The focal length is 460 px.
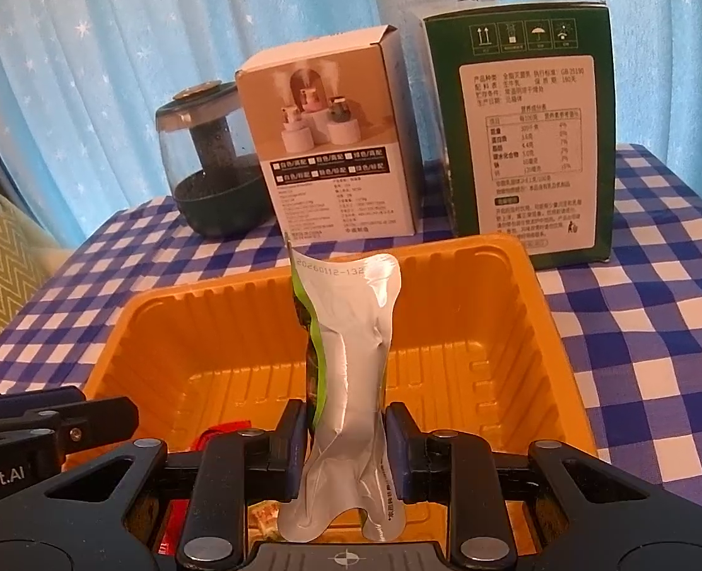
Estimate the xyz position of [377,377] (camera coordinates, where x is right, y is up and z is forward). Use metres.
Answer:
(0.008, -0.028, 0.141)

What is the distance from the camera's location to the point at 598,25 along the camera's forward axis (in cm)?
24.5

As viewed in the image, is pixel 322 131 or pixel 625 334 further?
pixel 322 131

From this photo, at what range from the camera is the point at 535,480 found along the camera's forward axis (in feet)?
0.264

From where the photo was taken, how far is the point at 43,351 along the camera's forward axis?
42.1 cm

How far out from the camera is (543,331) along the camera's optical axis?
22.1cm

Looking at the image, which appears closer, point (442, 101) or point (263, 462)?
point (263, 462)

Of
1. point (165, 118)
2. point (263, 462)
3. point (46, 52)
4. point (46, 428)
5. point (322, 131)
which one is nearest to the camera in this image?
point (263, 462)

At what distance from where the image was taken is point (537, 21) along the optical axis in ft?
0.823

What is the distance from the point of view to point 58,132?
1.002m

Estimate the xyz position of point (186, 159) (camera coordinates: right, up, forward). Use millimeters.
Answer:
(-182, 141, 490)

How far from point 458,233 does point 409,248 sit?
0.075m

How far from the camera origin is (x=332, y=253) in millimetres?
453

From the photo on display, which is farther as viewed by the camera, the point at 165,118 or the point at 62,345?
the point at 165,118

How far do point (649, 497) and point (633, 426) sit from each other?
21.1 cm

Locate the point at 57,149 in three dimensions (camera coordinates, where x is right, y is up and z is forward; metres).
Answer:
(-0.777, 0.366, 1.042)

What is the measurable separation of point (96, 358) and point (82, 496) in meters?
0.373

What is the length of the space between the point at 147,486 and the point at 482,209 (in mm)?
308

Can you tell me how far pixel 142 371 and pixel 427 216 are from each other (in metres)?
0.303

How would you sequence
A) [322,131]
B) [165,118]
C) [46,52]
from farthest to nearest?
1. [46,52]
2. [165,118]
3. [322,131]

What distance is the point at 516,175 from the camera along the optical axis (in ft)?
1.037

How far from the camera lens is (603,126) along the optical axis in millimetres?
286

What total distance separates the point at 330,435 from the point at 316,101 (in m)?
0.327
